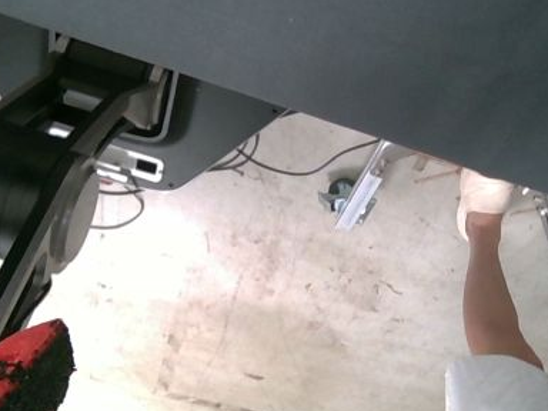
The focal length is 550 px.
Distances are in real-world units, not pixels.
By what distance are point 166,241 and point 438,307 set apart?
3.042 ft

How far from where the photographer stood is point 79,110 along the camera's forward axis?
823 mm

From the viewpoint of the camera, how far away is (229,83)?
0.237 metres

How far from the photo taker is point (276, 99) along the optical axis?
0.239 m

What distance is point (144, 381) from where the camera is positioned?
2.440m

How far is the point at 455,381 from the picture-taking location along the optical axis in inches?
38.97

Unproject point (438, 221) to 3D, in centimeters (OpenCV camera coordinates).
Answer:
(46.7, 4.7, 155.1)

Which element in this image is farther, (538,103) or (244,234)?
(244,234)

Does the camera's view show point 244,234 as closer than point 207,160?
No

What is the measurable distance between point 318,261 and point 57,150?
4.145 ft

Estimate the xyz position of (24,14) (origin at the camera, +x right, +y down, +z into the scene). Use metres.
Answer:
(-0.101, -0.077, 0.225)

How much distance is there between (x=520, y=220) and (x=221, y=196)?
0.825m

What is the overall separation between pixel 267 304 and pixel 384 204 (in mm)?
628

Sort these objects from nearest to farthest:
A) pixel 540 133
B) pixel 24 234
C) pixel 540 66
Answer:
pixel 540 66 → pixel 540 133 → pixel 24 234

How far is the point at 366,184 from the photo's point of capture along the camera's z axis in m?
1.299

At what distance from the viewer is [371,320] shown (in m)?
1.927

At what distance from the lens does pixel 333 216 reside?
158.2 cm

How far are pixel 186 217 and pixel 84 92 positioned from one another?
0.885 m

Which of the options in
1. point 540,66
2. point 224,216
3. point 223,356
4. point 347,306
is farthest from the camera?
point 223,356

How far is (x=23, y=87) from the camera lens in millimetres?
701

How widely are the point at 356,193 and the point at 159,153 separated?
516 mm

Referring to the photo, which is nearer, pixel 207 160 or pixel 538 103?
pixel 538 103

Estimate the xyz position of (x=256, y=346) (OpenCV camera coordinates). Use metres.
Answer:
(-0.069, 0.545, 2.137)
